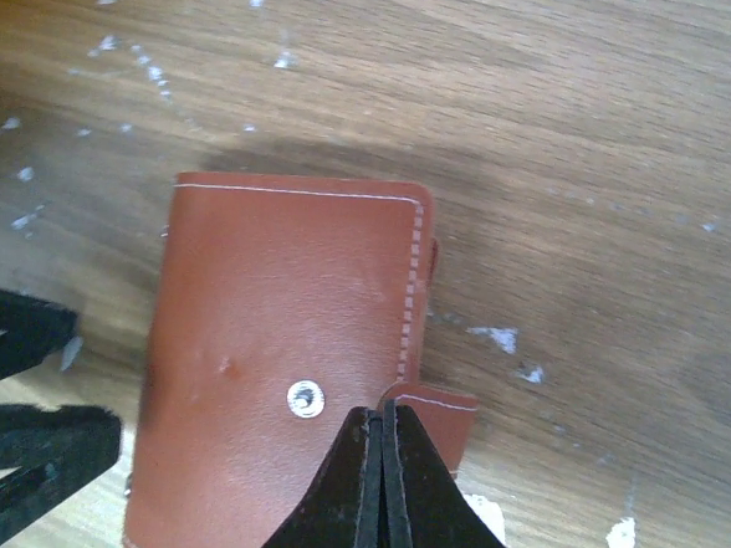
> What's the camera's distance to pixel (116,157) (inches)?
6.1
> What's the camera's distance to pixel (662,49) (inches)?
4.8
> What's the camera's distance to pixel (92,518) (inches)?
6.1
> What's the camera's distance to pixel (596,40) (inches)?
5.0
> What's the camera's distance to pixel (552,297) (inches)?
5.0
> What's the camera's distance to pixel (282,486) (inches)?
4.6
